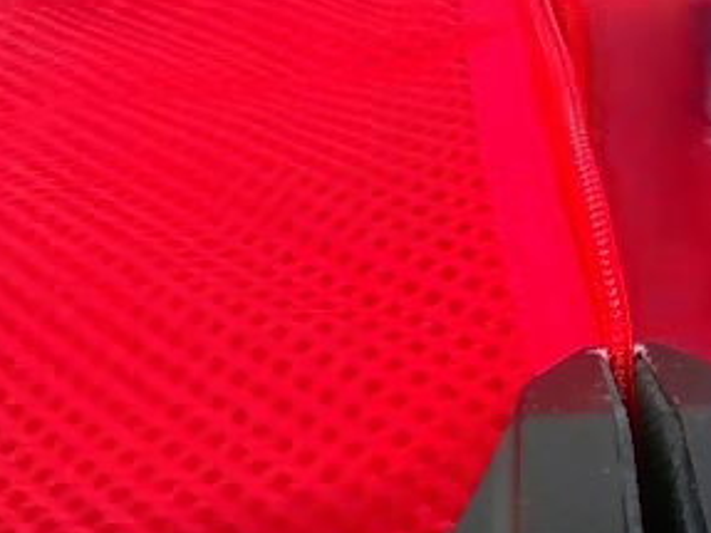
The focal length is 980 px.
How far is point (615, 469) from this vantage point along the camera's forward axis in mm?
68

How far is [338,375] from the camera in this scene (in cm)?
13.1

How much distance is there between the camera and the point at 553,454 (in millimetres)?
71

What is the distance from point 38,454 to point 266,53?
0.083m

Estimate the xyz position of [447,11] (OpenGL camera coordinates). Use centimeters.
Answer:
(1.7, 4.7, -18.0)

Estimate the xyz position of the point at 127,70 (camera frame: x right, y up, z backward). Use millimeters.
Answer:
(-40, 35, -187)

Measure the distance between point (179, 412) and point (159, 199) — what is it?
0.042 meters

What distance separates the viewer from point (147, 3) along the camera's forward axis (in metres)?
0.199

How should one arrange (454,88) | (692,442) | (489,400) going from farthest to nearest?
(454,88)
(489,400)
(692,442)

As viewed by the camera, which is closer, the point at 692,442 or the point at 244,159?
the point at 692,442

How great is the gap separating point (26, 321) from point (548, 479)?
105 mm

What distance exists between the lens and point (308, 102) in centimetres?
17.2

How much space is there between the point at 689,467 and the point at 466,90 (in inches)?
4.21

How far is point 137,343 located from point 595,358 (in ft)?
0.243

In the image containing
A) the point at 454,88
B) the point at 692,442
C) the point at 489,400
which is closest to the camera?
the point at 692,442

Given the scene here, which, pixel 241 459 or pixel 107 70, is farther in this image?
pixel 107 70

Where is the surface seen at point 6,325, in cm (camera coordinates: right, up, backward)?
(-5.0, -0.9, -15.3)

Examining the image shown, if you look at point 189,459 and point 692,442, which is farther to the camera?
point 189,459

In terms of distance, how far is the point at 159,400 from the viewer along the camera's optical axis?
0.449 feet

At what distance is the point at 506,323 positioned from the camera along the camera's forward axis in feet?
0.424

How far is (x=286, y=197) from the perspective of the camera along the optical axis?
0.157m

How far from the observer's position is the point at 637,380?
0.085 meters

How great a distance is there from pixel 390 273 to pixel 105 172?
56mm
